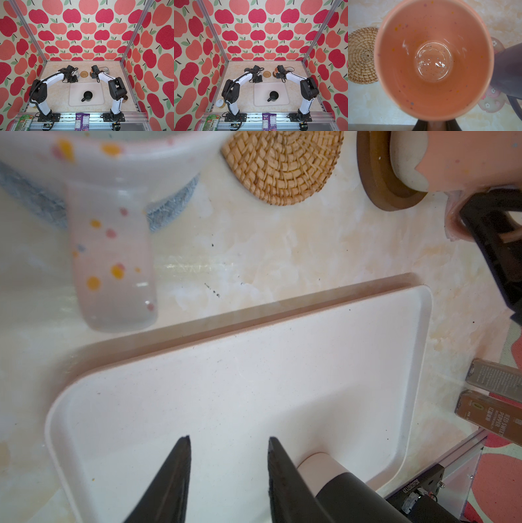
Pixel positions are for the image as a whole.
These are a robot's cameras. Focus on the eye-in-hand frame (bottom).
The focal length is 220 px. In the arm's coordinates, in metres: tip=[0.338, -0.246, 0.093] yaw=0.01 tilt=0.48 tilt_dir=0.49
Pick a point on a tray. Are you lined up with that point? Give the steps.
Tray: at (293, 368)
Where the gripper would land: (186, 370)
Gap right in the picture: about 0.100 m
Gap up in the picture: about -0.018 m
Picture right, in the arm's axes = (cos(yaw), sin(yaw)) = (cos(0.01), sin(0.01)) = (1.000, 0.010)
Picture up, in the arm's axes = (-sin(yaw), cos(yaw)) = (-0.010, 1.000)
Move = gap right * picture right + gap up * picture up = 0.100 * (1.000, 0.010) + (-0.018) * (-0.010, 1.000) = (0.100, -0.017) m
New position = tip + move = (0.338, -0.246) + (0.100, -0.017) = (0.438, -0.263) m
Distance to move = sqrt(0.100^2 + (-0.017)^2) = 0.101 m
Lined up (within 0.02 m)? 0.101 >= 0.02, so no
